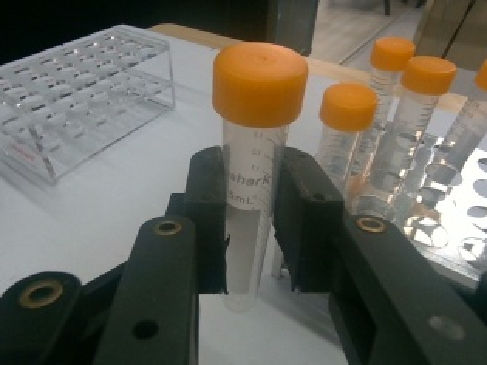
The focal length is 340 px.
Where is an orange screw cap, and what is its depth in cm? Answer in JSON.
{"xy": [350, 101], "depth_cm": 12.8}
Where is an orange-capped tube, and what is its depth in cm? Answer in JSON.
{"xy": [260, 70], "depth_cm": 6.6}
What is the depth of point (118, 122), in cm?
34.3
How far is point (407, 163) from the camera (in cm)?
18.5
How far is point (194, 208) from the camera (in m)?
0.076
